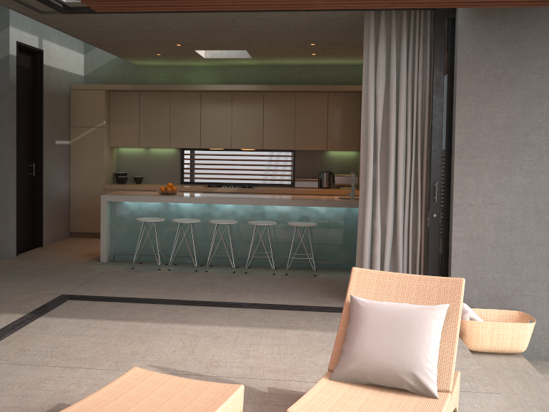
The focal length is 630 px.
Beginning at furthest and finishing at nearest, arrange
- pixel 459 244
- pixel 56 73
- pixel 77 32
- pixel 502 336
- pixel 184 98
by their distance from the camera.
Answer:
1. pixel 184 98
2. pixel 56 73
3. pixel 77 32
4. pixel 459 244
5. pixel 502 336

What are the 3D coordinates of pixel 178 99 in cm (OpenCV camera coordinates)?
(-160, -178, 1040)

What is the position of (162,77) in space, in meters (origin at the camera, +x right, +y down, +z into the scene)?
(-1.94, -2.23, 10.78)

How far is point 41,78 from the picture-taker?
9249 mm

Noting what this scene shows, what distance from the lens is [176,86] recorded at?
1016 centimetres

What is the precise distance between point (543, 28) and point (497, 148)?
1.13 meters

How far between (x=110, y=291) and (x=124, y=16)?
295cm

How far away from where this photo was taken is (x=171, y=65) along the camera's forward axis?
10.7 metres

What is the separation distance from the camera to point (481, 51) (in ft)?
18.7

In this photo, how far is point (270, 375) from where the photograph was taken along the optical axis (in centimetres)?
448

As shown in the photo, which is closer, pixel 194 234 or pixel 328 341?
pixel 328 341

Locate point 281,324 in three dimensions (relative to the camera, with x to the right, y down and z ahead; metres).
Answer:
(0.06, 1.06, 5.77)

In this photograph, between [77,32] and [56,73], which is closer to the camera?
[77,32]

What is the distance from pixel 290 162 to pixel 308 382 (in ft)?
22.3

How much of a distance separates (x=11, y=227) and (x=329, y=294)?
4.54 meters

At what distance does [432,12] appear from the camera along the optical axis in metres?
6.14

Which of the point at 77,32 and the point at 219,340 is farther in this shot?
the point at 77,32

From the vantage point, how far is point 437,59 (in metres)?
5.95

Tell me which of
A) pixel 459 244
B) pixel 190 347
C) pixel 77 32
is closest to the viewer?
pixel 190 347

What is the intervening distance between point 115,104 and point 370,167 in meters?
5.76

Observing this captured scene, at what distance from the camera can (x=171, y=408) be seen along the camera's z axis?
10.6 feet

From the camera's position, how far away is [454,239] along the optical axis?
589 cm

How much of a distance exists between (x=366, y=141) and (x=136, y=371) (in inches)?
140
